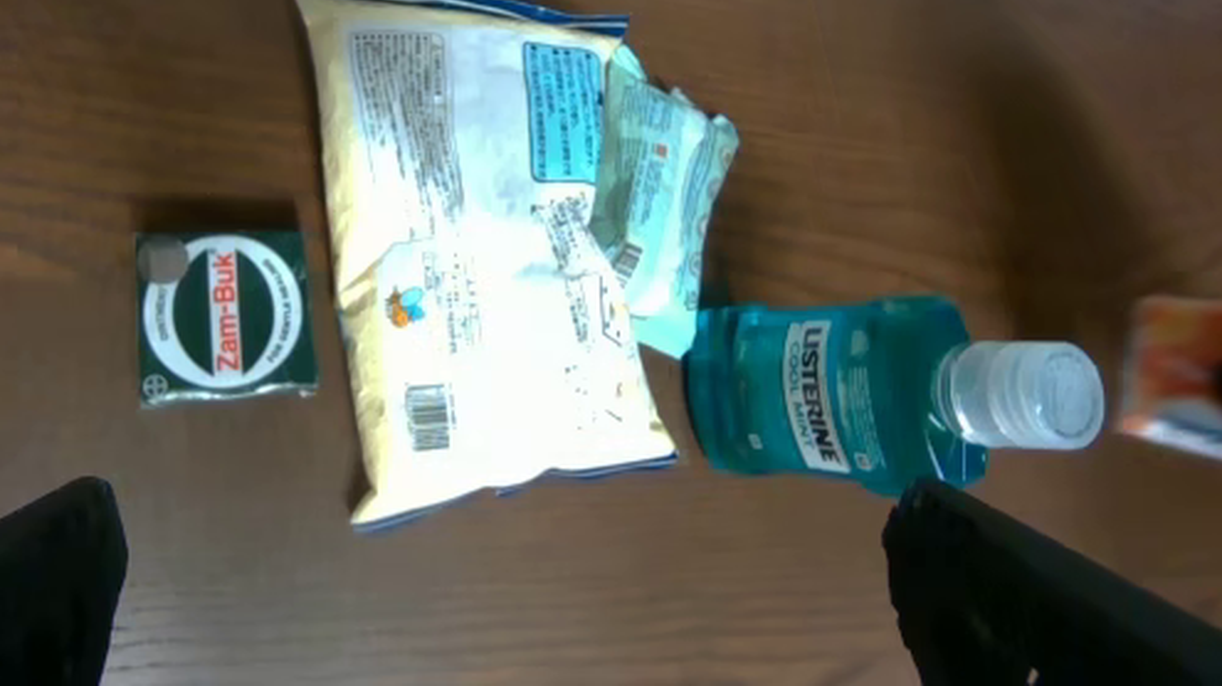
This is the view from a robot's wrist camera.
In a horizontally flipped print of this photo, which half, left or right, should you tell a friend to check for the small green square box located at (223, 314)?
=> right
If I push the small green square box located at (223, 314) from its right side, will it move toward the centre or away from the centre of the photo?
=> away from the centre
To slide the teal mouthwash bottle located at (838, 391) away from the centre of the photo, which side of it should you push on, left or right?
=> left
